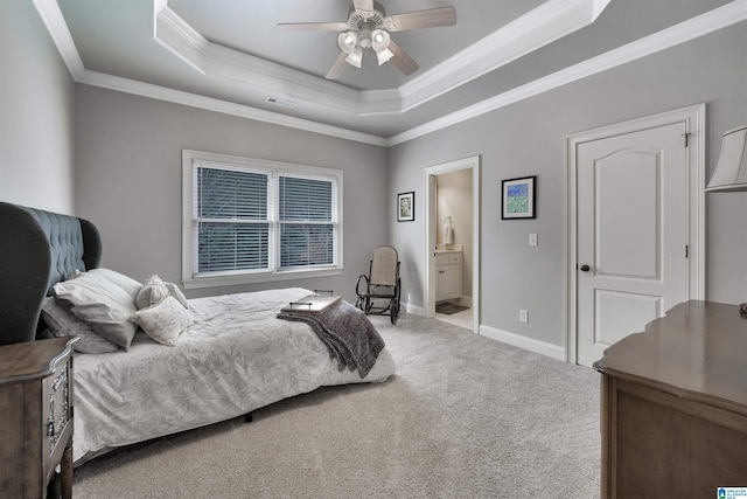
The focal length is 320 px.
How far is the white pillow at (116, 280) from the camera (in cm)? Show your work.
Opposite edges: (90, 269), (136, 295)
True size ≈ 36.5 cm
Apparent size = sqrt((136 - 90)^2 + (295 - 269)^2) = 53 px
Distance from the camera = focal length * true size / apparent size = 320 * 36.5 / 53 = 220.4 cm
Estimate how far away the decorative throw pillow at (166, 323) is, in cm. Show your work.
Opposite edges: (137, 310), (174, 344)
True size ≈ 30.1 cm
Apparent size = sqrt((174 - 137)^2 + (344 - 310)^2) = 50 px
Distance from the camera = focal length * true size / apparent size = 320 * 30.1 / 50 = 192.6 cm
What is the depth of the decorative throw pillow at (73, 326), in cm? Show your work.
Opposite edges: (45, 298), (115, 352)
True size ≈ 45.5 cm
Apparent size = sqrt((115 - 45)^2 + (352 - 298)^2) = 88 px
Distance from the camera = focal length * true size / apparent size = 320 * 45.5 / 88 = 165.5 cm
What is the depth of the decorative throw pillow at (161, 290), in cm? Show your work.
Opposite edges: (134, 301), (186, 299)
True size ≈ 34.7 cm
Apparent size = sqrt((186 - 134)^2 + (301 - 299)^2) = 52 px
Distance from the camera = focal length * true size / apparent size = 320 * 34.7 / 52 = 213.5 cm
